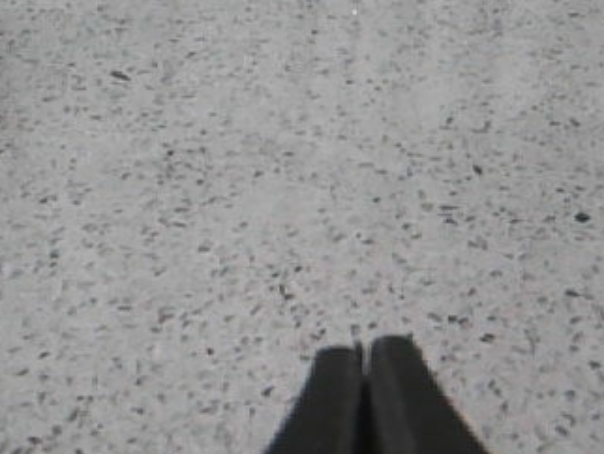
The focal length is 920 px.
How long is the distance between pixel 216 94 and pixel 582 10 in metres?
0.119

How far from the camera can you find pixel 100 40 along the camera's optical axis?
0.266 meters

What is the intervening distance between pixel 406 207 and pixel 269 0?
10.7 centimetres

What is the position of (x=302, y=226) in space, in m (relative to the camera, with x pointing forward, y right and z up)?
(0.203, 0.000, 0.000)

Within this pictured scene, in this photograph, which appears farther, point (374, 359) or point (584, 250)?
point (584, 250)

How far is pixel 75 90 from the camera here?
0.809ft

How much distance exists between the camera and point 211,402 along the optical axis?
0.552ft

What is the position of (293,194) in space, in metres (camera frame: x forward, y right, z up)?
(0.212, -0.002, 0.008)

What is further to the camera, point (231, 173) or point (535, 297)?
point (231, 173)

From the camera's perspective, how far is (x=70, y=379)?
17.3 cm

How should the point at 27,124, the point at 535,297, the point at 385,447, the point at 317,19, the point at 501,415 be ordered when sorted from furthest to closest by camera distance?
the point at 317,19 → the point at 27,124 → the point at 535,297 → the point at 501,415 → the point at 385,447

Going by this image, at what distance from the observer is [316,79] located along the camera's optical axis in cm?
24.9

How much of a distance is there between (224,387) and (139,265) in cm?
3.8

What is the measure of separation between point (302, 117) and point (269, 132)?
11mm

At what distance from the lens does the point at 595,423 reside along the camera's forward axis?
16.2cm

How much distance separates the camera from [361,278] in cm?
19.0

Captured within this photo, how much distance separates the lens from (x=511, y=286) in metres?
0.188

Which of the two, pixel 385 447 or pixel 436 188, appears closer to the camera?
pixel 385 447

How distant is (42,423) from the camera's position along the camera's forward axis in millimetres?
166

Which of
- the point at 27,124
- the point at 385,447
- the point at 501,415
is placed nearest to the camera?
the point at 385,447

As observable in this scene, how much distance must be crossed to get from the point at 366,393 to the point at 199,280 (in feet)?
0.317

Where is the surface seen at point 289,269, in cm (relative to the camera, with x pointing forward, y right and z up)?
(19.3, -0.2, -0.9)

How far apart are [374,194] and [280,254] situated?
0.029 m
